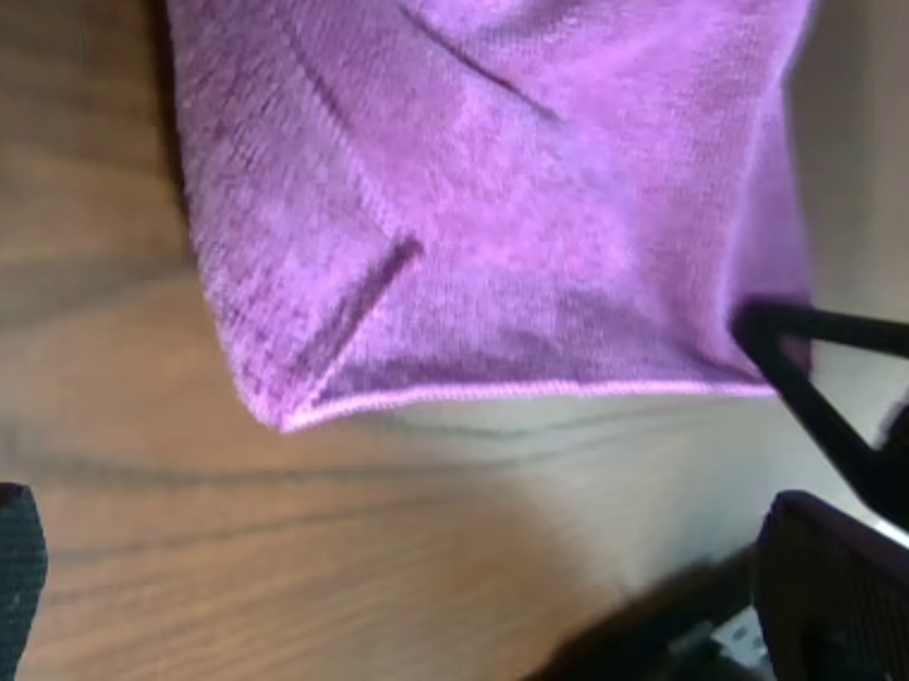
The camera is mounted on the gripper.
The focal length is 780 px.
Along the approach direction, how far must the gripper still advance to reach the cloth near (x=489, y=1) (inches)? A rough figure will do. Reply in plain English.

Moving straight along its axis, the tool tip reaches the level of the cloth near (x=489, y=1) after 6 inches.

